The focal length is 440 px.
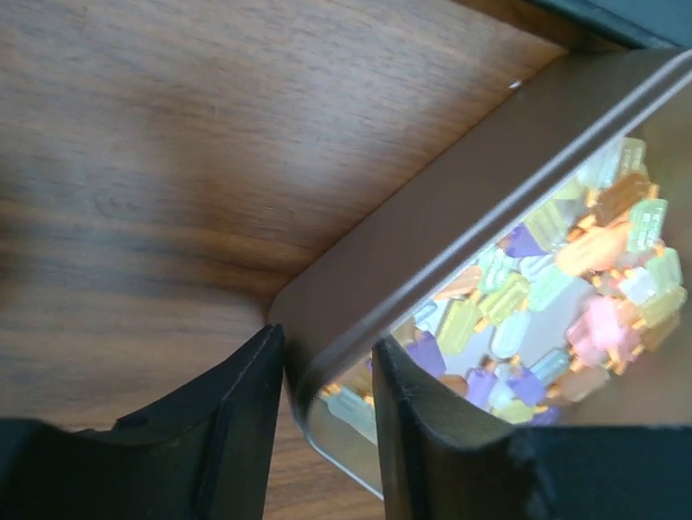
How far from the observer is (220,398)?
83mm

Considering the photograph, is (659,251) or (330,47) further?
(659,251)

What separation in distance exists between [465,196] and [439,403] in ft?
0.255

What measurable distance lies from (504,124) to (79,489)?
0.158 metres

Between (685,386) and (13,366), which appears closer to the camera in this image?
(13,366)

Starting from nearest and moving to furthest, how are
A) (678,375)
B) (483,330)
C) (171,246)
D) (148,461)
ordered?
(148,461) → (171,246) → (483,330) → (678,375)

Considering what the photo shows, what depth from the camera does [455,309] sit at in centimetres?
19.8

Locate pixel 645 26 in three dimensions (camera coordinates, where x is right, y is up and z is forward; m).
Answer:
(0.117, 0.091, 0.168)

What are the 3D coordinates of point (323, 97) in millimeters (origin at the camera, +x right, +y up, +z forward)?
(-8, 56, 151)

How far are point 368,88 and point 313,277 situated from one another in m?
0.071

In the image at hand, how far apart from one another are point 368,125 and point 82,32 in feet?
0.302

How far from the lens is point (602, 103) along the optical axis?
130 millimetres

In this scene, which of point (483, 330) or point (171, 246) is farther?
point (483, 330)

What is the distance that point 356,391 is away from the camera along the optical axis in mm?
194

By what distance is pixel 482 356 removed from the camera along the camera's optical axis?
0.696 ft

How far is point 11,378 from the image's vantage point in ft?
0.519

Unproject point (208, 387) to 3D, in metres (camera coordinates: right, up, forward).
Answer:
(-0.028, -0.026, 0.090)

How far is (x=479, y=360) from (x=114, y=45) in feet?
0.637

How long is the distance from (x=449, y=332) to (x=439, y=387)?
0.115m

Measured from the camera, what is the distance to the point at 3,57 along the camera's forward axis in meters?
0.121

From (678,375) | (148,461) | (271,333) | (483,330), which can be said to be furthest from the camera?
(678,375)

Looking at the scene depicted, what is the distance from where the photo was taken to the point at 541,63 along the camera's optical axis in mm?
171

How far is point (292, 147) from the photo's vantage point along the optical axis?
0.155 metres
